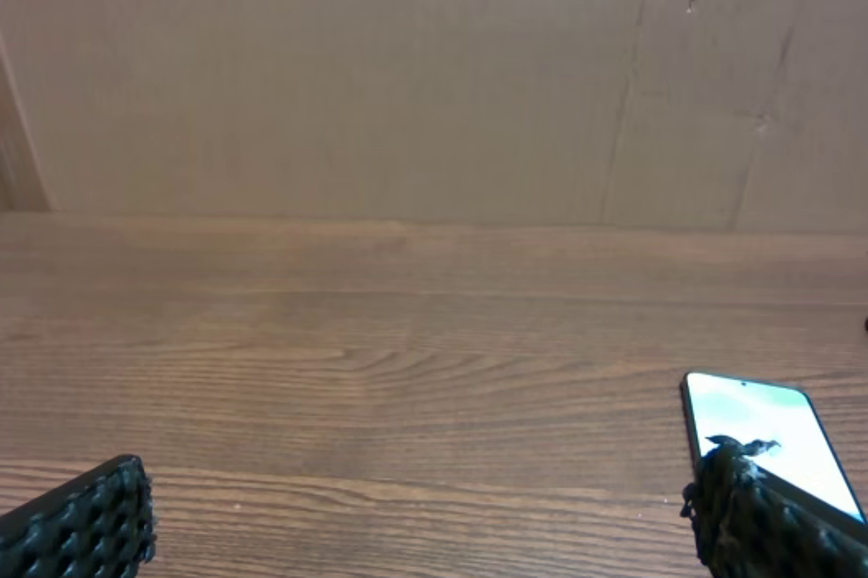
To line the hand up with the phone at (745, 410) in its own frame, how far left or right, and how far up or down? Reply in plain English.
Move the gripper 217 mm to the right and 142 mm down.
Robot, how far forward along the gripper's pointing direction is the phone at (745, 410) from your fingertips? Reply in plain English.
201 mm along the approach axis.
